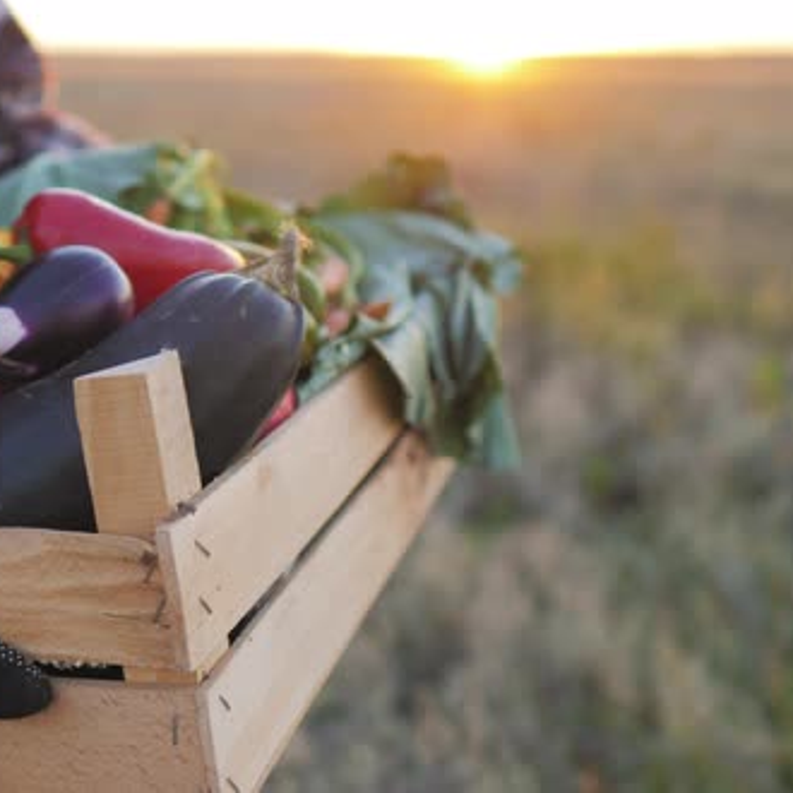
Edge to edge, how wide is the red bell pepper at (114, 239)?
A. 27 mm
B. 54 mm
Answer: B
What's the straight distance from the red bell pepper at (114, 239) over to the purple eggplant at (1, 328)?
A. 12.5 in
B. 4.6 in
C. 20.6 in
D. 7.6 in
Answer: B
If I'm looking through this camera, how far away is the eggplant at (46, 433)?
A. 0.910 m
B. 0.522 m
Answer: A
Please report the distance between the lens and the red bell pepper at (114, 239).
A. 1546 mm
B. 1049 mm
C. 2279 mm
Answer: B
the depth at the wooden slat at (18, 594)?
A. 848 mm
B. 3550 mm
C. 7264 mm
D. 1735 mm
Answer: A
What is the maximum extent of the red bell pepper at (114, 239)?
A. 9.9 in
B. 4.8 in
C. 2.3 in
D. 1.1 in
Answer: B
